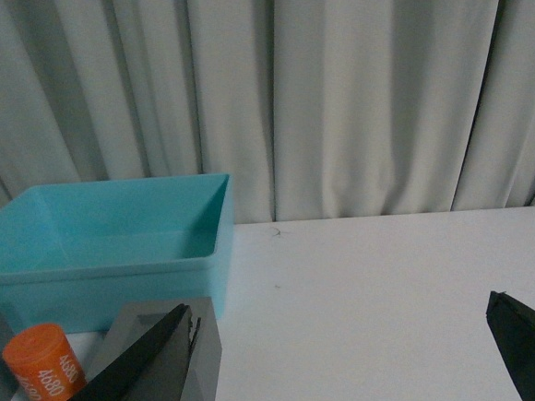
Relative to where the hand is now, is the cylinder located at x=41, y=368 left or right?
left
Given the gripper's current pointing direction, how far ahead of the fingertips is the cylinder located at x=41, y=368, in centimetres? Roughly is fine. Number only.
14
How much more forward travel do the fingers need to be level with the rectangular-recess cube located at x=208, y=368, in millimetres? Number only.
154
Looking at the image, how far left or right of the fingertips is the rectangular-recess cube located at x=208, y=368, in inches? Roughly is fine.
left 4
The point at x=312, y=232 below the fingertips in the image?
no
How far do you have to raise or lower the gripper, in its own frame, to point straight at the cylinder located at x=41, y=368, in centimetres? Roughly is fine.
down 20
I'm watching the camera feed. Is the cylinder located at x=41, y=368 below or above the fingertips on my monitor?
below
